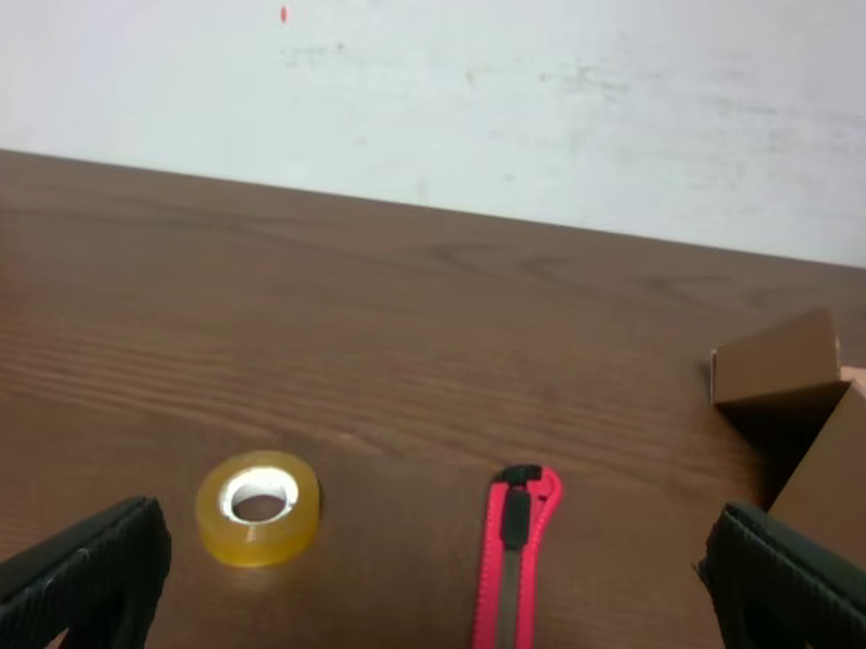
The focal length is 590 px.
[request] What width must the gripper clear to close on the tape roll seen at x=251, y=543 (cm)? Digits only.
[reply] 5.5
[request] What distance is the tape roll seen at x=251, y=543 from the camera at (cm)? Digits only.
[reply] 25.8
